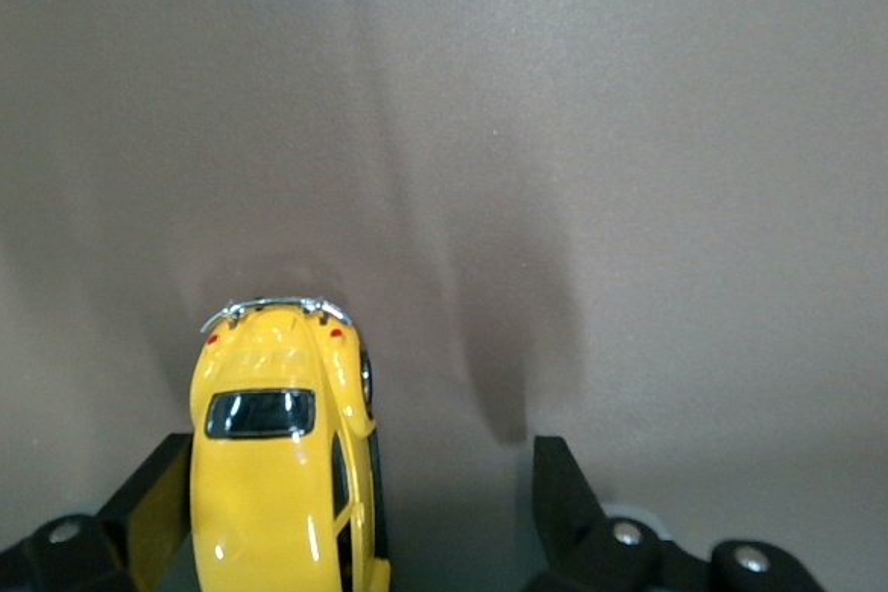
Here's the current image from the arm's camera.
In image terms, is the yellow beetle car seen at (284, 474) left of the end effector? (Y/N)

Y.

